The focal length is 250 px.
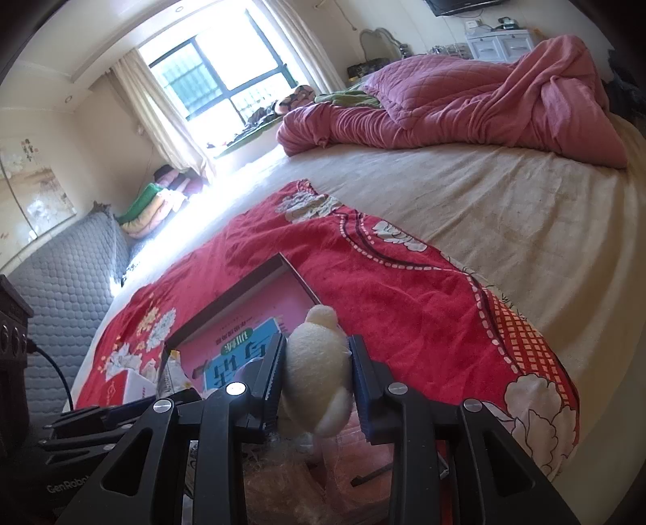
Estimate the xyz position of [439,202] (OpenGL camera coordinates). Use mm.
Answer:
(157, 96, -286)

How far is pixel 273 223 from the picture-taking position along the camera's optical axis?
0.481 meters

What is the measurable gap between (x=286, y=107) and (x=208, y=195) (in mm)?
1724

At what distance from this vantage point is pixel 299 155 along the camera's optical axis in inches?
38.18

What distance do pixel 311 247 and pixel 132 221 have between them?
6.348 feet

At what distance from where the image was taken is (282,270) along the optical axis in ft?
1.081

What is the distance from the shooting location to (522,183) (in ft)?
0.746

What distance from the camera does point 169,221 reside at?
163.9 cm

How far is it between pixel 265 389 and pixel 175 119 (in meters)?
2.858

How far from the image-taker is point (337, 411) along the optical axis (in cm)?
8.5

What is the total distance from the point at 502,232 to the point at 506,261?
0.042 meters

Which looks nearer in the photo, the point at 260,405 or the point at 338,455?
the point at 260,405

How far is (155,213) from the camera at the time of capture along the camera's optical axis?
1589mm

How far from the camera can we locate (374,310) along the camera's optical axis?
8.59 inches

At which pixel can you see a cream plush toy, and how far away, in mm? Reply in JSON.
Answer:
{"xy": [316, 375], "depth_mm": 93}

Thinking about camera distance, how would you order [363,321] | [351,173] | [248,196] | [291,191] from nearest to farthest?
1. [363,321]
2. [351,173]
3. [291,191]
4. [248,196]

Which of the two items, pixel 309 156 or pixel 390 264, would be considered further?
pixel 309 156

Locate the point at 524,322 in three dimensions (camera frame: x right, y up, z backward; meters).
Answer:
(0.145, -0.033, -0.128)
